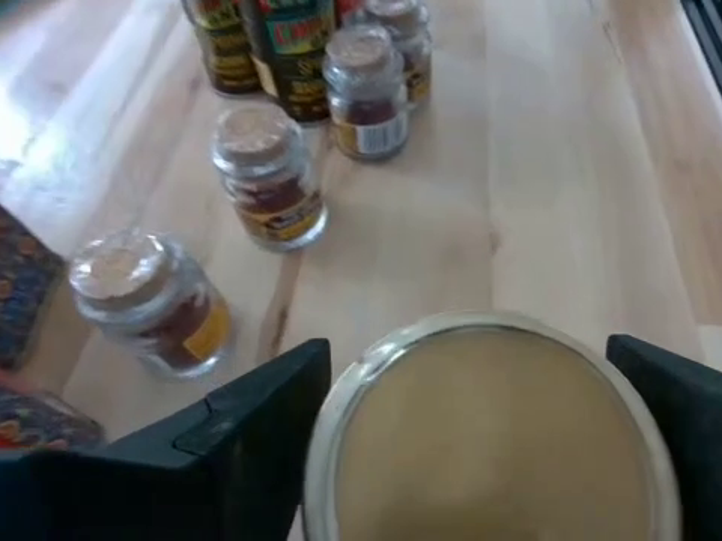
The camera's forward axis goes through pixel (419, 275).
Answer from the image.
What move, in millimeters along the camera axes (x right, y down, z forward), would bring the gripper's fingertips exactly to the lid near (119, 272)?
(-109, -20, 50)
